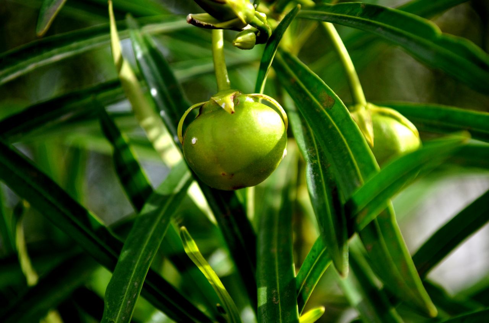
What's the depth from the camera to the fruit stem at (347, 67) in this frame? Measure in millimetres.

About 228 mm from the camera.

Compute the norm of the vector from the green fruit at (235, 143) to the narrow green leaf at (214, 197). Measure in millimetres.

Roughly 59 mm.

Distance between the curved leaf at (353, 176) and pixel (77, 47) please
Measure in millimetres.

Around 156 mm.

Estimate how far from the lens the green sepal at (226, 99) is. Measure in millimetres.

I'd estimate 190 mm.

